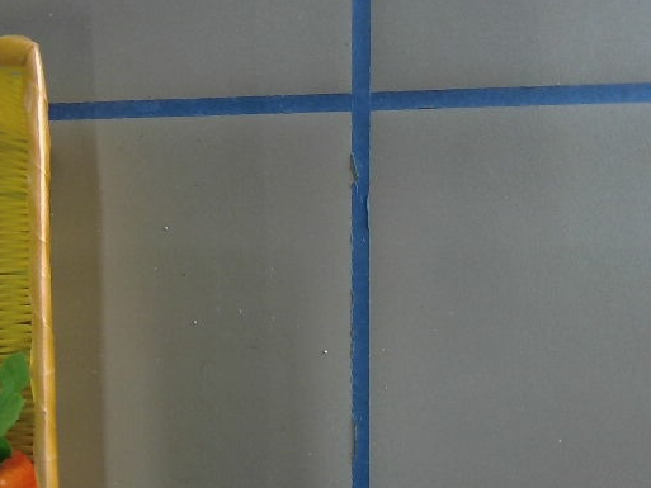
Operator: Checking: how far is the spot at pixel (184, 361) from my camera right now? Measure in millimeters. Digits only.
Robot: 342
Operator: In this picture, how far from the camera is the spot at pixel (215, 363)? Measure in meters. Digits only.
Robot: 0.34
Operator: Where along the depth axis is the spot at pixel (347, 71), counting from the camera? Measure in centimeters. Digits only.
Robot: 33
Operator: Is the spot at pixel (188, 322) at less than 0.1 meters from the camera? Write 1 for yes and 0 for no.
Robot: 0
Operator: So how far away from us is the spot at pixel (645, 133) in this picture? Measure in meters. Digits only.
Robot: 0.32
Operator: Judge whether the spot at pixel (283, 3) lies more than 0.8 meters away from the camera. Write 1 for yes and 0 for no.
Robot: 0
